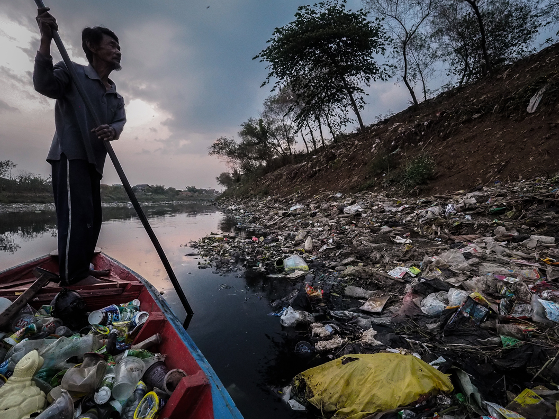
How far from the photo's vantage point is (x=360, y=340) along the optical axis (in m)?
2.01

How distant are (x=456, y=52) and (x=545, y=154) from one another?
37.9ft

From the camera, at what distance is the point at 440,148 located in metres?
7.71

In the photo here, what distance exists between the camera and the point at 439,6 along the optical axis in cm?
1156

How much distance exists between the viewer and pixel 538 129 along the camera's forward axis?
19.1ft

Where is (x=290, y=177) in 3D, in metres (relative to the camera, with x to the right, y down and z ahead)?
(0.63, -1.78, 14.41)

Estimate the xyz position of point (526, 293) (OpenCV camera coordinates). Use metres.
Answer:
(1.98, 0.67, 2.08)

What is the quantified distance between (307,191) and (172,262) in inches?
306

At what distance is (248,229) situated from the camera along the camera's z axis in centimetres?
815

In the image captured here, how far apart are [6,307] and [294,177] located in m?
13.0

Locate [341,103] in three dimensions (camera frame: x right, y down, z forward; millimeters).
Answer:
(3102, -5344, 13073)

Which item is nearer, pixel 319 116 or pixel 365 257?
pixel 365 257

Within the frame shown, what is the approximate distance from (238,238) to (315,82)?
9.68m

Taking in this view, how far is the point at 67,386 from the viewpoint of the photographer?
101 centimetres

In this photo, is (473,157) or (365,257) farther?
(473,157)

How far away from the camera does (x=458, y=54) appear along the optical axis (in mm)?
13459

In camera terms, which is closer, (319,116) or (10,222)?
(10,222)

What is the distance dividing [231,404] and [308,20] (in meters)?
13.0

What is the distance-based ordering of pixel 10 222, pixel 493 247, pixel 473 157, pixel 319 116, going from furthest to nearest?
pixel 319 116 → pixel 10 222 → pixel 473 157 → pixel 493 247

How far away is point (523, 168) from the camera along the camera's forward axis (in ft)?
17.5

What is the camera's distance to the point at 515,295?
6.91 ft

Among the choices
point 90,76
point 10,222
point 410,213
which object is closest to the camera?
point 90,76

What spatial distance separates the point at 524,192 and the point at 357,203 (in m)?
3.27
